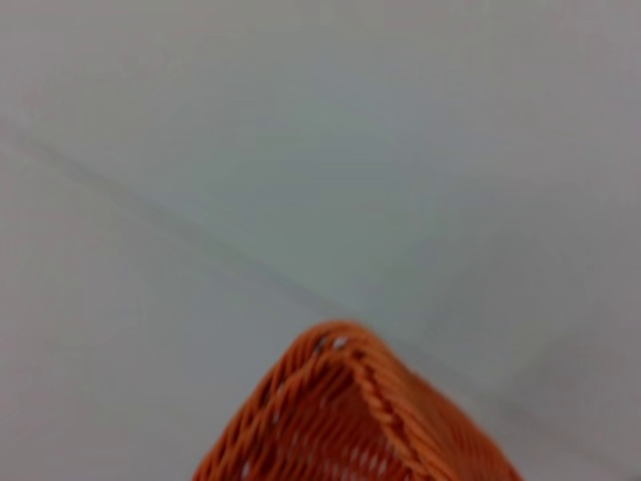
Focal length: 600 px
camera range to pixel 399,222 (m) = 0.408
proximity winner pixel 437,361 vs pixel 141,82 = pixel 141,82
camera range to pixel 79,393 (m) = 0.486
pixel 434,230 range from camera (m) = 0.409
